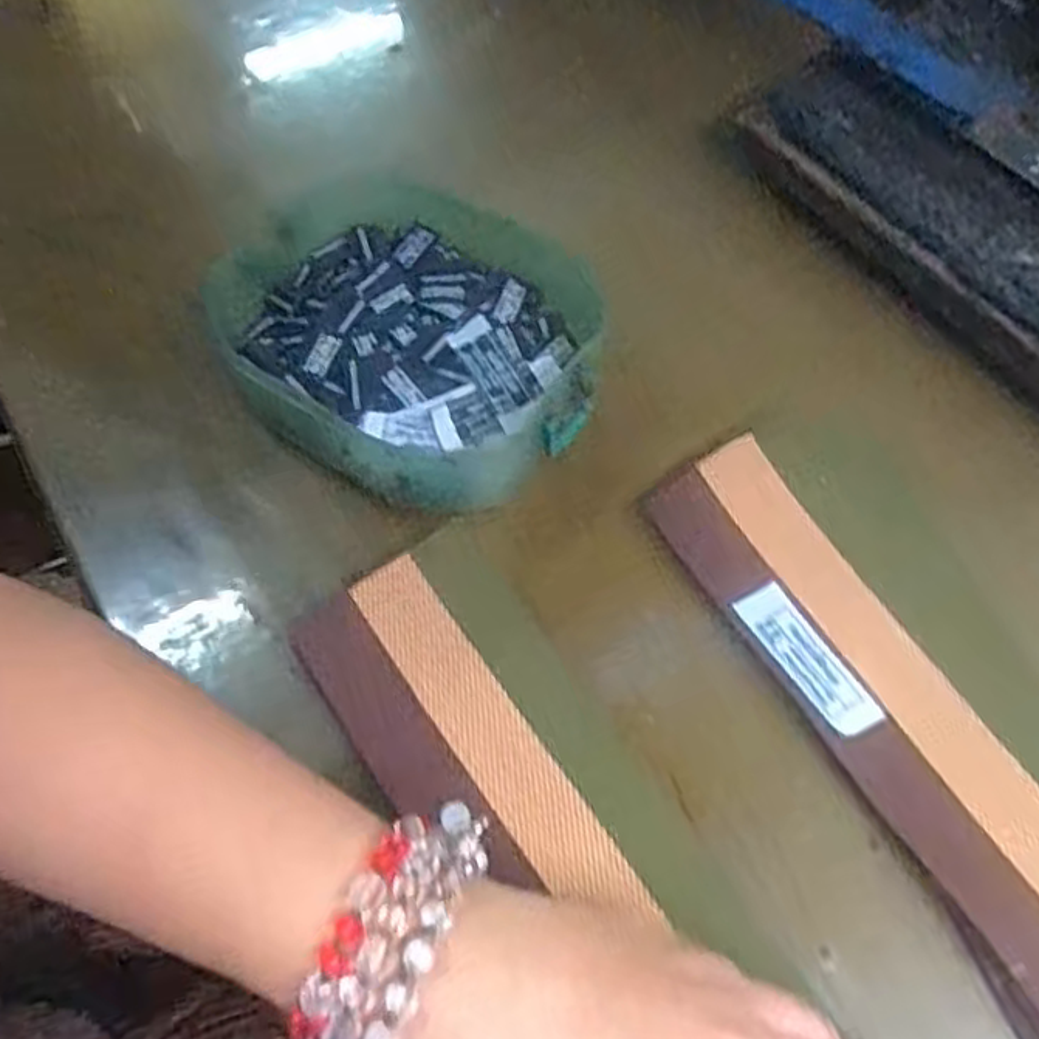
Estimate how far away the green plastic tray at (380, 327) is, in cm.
42.2
